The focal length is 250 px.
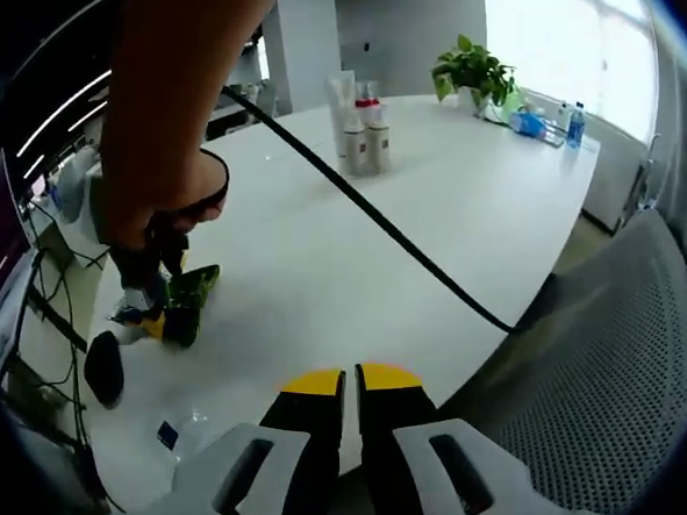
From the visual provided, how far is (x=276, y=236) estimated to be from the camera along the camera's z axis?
313 millimetres

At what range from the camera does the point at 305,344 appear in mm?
200

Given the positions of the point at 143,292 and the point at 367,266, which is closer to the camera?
the point at 143,292

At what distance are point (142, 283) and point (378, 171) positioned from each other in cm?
38.7

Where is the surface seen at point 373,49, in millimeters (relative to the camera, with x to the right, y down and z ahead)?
(361, -2663, 2308)

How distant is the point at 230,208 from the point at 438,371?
38.7 centimetres

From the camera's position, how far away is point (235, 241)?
31.7 centimetres

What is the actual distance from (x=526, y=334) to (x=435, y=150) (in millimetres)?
448

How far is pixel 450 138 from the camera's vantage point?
1.814 feet

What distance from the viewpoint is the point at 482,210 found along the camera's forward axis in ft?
1.020

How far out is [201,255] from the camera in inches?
12.01

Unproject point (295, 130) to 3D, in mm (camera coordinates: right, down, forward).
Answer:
(-159, -414, 724)

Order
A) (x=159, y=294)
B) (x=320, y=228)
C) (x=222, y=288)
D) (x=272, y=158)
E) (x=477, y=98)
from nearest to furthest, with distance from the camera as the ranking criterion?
(x=159, y=294) < (x=222, y=288) < (x=320, y=228) < (x=272, y=158) < (x=477, y=98)

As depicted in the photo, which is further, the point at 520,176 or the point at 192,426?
the point at 520,176

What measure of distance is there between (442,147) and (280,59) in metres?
2.676

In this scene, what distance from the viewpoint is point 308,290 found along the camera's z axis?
9.59 inches

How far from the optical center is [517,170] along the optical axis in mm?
409

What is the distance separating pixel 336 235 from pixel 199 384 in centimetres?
22.7

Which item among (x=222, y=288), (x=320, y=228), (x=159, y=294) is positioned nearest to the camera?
(x=159, y=294)

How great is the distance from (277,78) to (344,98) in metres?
2.819

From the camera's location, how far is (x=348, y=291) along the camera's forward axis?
0.238 meters

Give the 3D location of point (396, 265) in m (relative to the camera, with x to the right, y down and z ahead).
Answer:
(0.056, 0.009, 0.255)

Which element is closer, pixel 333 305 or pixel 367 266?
pixel 333 305
